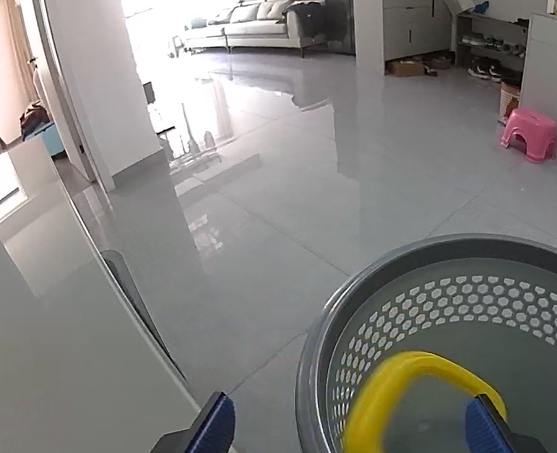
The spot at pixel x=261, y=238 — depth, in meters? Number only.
1.52
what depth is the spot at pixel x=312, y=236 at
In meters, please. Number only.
1.46
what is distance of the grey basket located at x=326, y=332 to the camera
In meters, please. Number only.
0.23
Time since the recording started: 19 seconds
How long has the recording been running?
19 seconds
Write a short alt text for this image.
Gripper over a basket in a bright home
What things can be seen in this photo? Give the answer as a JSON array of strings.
["grey basket", "yellow curved item", "gripper fingers", "pink stool", "sofa", "shoes", "shoe rack", "cabinet", "shiny tiled floor", "white surface"]
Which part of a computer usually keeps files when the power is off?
The storage drive
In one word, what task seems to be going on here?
Tidying
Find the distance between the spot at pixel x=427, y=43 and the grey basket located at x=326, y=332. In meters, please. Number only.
3.90
